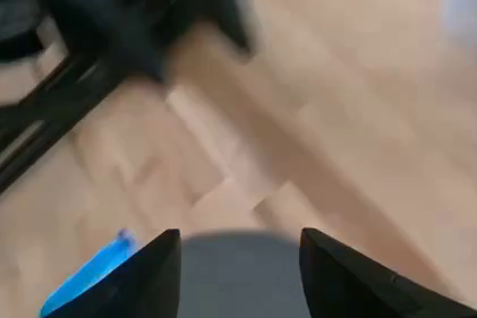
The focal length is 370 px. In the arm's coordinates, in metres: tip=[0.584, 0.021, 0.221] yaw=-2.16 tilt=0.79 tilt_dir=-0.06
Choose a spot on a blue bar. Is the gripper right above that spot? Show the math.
Blue bar: pixel (88, 272)
Going straight down, the gripper lands at: (343, 274)
Error right in the picture ≈ -0.244 m
Error up in the picture ≈ 0.005 m
Picture right, in the arm's axes = (cos(yaw), sin(yaw)) = (cos(-2.16), sin(-2.16)) = (-0.556, -0.831)
Picture up, in the arm's axes = (-sin(yaw), cos(yaw)) = (0.831, -0.556)
Move = error right × picture right + error up × picture up = -0.244 × (-0.556, -0.831) + 0.005 × (0.831, -0.556) = (0.140, 0.200) m
Goal = tip + move = (0.584, 0.021) + (0.140, 0.200) = (0.724, 0.221) m
Length of the move = √(0.140² + 0.200²) = 0.244 m
Lined up (within 0.02 m)? 0.244 ≥ 0.02, so no
